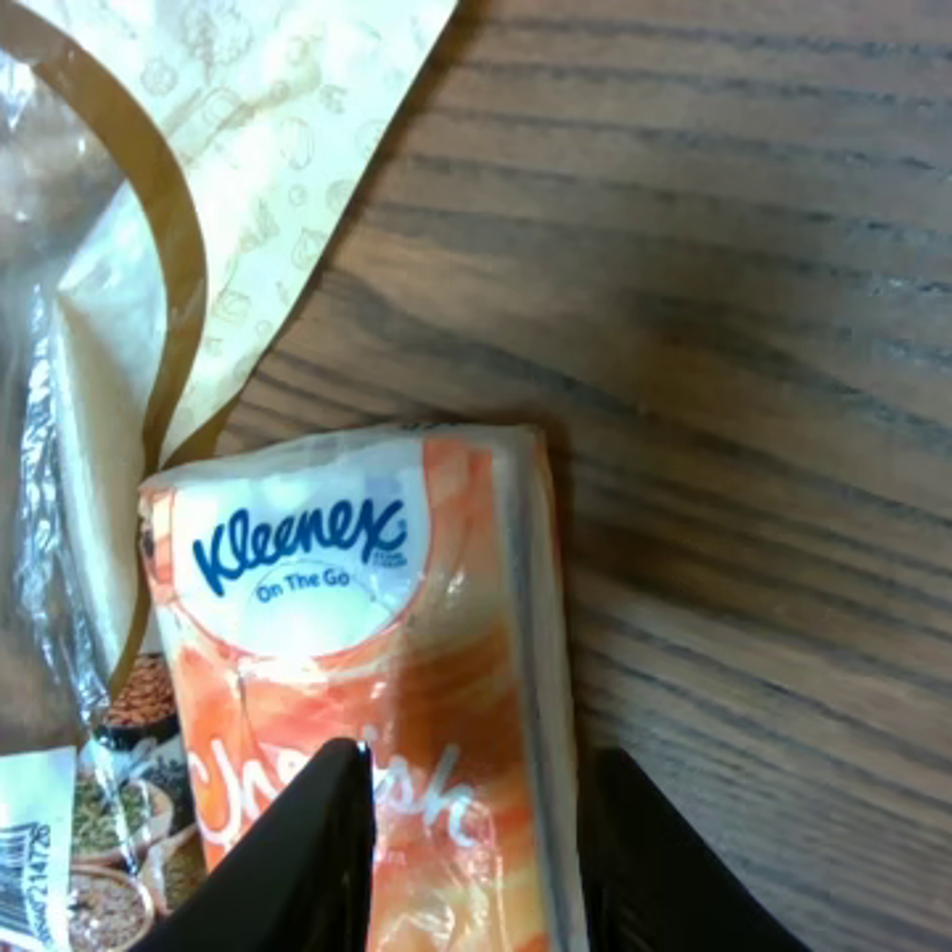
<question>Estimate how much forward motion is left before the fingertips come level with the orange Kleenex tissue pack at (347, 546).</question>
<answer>1.6cm</answer>
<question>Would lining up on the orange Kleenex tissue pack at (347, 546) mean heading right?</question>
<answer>Nope</answer>
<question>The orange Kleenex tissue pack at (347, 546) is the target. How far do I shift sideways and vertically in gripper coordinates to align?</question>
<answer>Left 1.6cm, up 2.1cm</answer>
